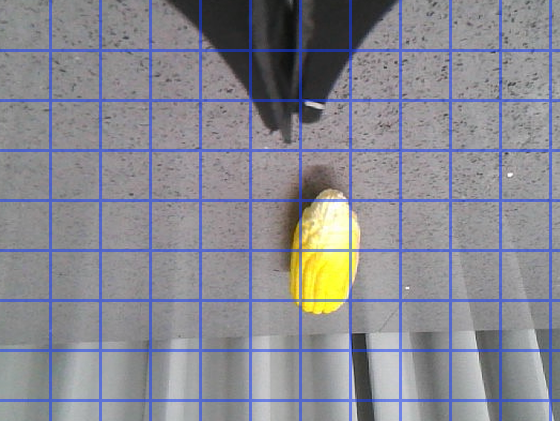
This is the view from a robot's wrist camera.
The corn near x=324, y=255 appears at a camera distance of 33.7 cm.
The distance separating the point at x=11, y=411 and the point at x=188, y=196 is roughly 52.2 cm.
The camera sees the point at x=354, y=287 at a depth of 53.9 cm.
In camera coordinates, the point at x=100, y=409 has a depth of 69.1 cm.
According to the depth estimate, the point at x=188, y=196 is 35.0 cm from the camera.
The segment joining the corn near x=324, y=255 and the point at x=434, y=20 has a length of 16.3 cm.
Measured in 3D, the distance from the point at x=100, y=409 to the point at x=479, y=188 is 57.0 cm.
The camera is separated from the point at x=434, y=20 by 21.9 cm.
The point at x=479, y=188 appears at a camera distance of 35.0 cm.
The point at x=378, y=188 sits 34.7 cm from the camera.
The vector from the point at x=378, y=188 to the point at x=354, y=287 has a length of 21.4 cm.
